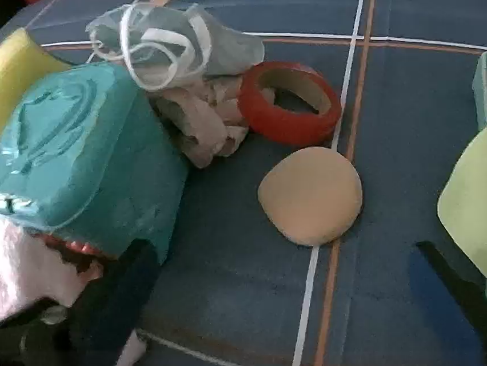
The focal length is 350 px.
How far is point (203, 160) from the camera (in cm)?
18.6
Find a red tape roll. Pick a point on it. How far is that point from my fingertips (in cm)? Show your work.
Where the fingertips would meet: pixel (281, 242), depth ~ 12.9 cm
Red tape roll: pixel (290, 127), depth ~ 18.2 cm
Ahead = object depth - fingertip depth = 18.2 - 12.9 = 5.3 cm
Right of the fingertips ~ 0.5 cm
Down from the fingertips ~ -4.6 cm
Total distance = sqrt(ahead**2 + right**2 + down**2) = sqrt(5.3**2 + 0.5**2 + (-4.6)**2) = 7.0 cm
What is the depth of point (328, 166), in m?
0.17
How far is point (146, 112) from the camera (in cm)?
14.9
